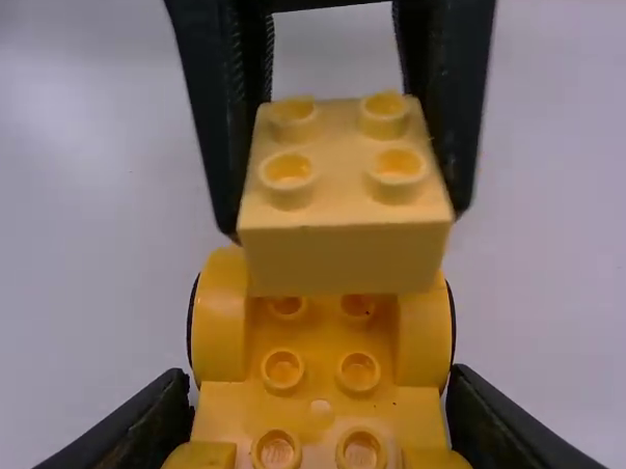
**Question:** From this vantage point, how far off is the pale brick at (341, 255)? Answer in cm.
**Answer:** Somewhere near 6.7 cm.

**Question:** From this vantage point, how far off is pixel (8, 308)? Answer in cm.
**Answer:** Somewhere near 12.2 cm.

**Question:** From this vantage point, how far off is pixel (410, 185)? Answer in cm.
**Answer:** Somewhere near 6.3 cm.

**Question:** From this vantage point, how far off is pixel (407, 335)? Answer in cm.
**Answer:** Somewhere near 8.1 cm.

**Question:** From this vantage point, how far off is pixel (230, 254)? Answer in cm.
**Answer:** Somewhere near 9.3 cm.

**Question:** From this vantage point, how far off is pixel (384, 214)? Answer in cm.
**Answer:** Somewhere near 6.3 cm.

